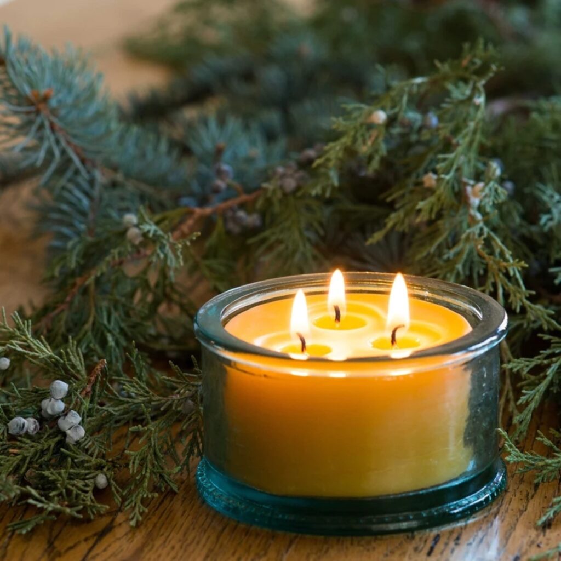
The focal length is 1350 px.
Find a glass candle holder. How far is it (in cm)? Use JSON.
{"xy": [350, 418], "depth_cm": 56.0}
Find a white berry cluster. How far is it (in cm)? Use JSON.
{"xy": [57, 410], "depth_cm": 61.5}
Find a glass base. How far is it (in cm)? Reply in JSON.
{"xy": [351, 510], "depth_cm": 56.9}
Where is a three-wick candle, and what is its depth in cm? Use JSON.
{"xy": [348, 397], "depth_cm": 55.8}
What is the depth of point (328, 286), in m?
0.659
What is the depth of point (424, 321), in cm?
62.2
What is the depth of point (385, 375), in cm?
55.7
